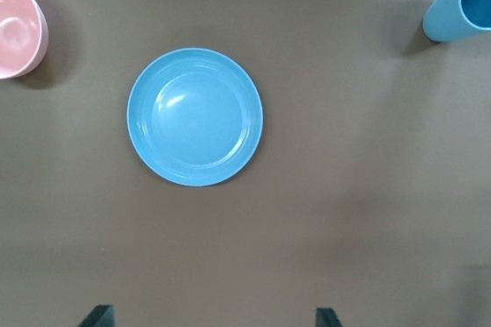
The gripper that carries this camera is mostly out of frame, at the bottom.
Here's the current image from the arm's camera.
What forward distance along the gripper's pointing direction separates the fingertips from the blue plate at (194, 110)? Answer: Counting only the direction the gripper points, the blue plate at (194, 110) is ahead of the jaw tips by 37.1cm.
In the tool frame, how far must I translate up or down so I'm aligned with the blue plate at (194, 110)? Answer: The gripper's vertical error to the blue plate at (194, 110), expressed in its own frame, is 13.9cm up.
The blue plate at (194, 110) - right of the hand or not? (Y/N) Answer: N
